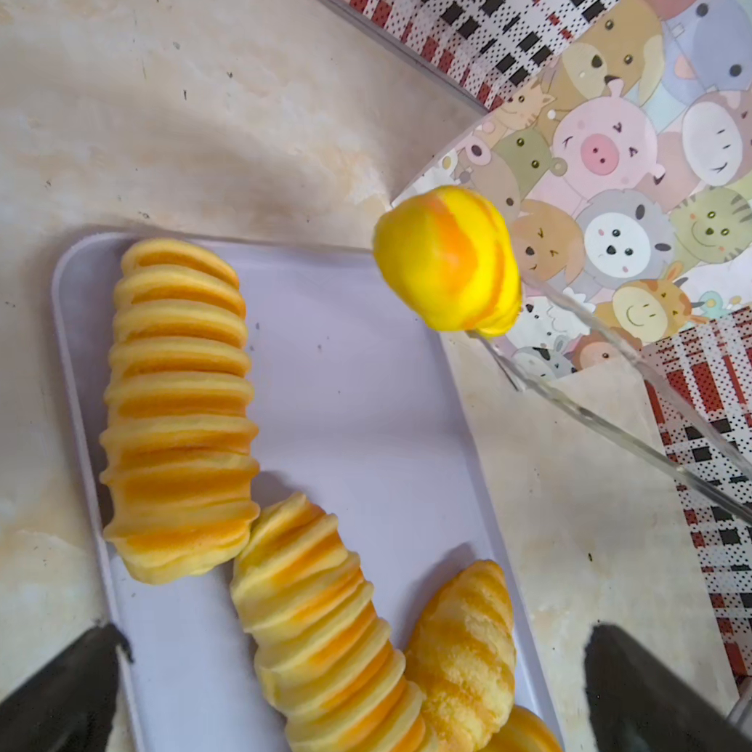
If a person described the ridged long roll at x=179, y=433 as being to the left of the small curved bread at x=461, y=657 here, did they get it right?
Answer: yes
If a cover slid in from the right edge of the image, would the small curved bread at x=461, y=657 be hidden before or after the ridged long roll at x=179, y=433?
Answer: before
